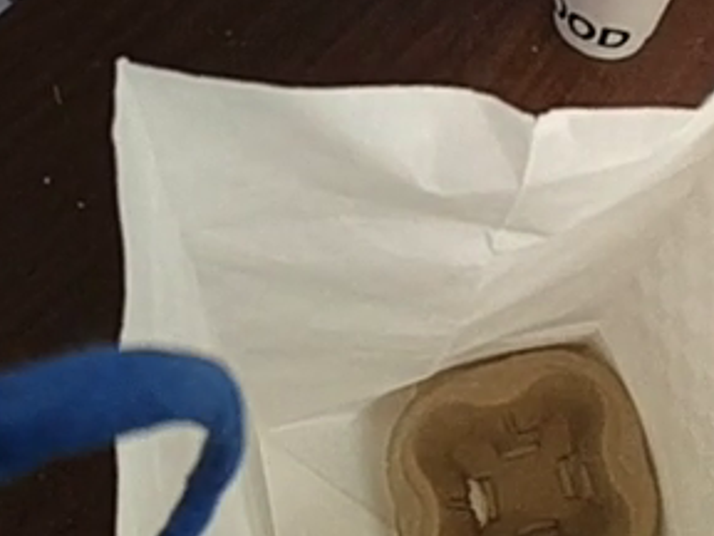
Estimate how far from the lens the spot at (373,462) is. Tell me briefly.
The scene depth at the spot at (373,462) is 387 mm.
Report the depth value at the spot at (422,403). Use a full sentence.
In this image, the depth of the spot at (422,403) is roughly 350 mm.
the depth at the spot at (638,45)? Use a full sentence.
The range from the camera to the spot at (638,45) is 472 mm.
How far into the scene is the spot at (564,11), counting from the camera? Use a full sentence.
The camera sees the spot at (564,11) at a depth of 466 mm.
